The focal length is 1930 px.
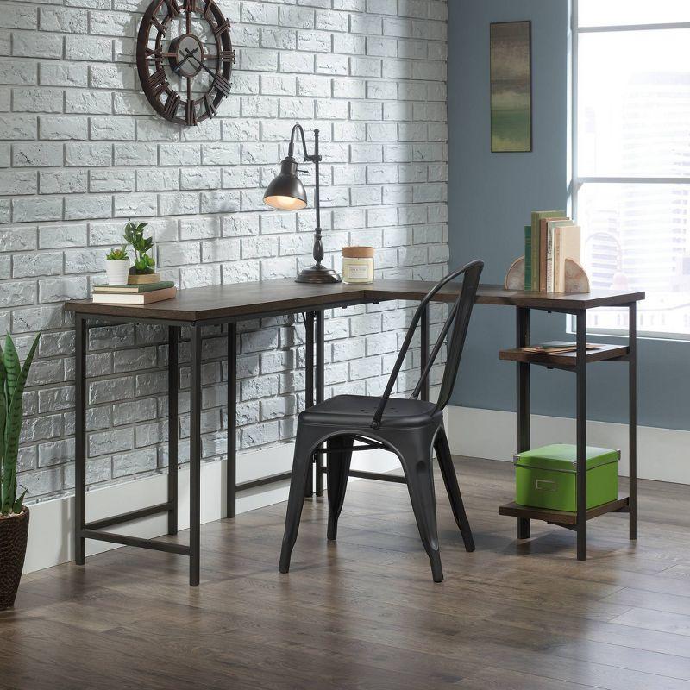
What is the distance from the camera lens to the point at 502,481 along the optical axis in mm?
7489

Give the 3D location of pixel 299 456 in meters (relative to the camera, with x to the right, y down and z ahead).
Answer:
(-0.13, 0.32, 5.52)

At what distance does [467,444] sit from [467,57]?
1.65 meters

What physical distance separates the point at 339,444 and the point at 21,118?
4.72 ft

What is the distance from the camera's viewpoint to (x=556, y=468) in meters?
5.92

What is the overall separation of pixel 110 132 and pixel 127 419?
910 millimetres

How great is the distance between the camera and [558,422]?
7897 mm

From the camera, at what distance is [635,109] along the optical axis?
24.8 feet

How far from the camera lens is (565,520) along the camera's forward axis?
19.2ft

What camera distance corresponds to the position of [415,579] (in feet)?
18.1

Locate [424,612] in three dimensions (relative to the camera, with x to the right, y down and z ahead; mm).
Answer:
(208, 697, 5034)

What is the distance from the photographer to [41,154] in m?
5.54

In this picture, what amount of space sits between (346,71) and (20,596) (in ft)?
9.33

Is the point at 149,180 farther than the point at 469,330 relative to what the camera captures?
No

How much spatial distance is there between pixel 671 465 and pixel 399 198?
1.54 meters

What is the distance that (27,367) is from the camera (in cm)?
515

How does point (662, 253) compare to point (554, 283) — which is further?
point (662, 253)

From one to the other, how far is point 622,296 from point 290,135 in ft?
5.37

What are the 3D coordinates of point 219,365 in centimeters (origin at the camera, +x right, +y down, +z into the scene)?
(-43, 7, 659)

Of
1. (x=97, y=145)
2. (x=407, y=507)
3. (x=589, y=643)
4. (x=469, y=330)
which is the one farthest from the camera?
(x=469, y=330)

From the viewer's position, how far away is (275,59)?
681 centimetres

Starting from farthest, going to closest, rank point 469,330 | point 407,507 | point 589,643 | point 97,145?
point 469,330, point 407,507, point 97,145, point 589,643

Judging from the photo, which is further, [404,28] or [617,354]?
[404,28]
